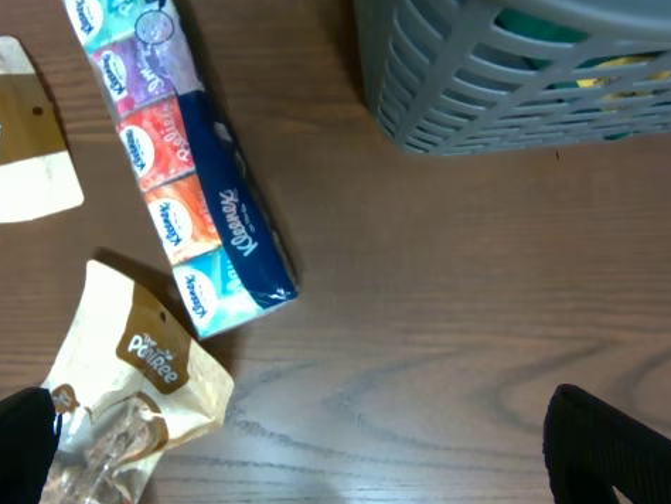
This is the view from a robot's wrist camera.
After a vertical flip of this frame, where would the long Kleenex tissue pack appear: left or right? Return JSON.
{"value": "left"}
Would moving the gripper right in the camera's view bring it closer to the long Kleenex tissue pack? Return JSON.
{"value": "no"}
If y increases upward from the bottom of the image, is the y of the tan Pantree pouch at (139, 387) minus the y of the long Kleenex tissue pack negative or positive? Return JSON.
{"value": "negative"}
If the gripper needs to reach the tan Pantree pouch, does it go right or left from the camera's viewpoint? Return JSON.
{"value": "left"}
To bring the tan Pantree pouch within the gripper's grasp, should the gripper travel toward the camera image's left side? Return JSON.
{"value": "yes"}
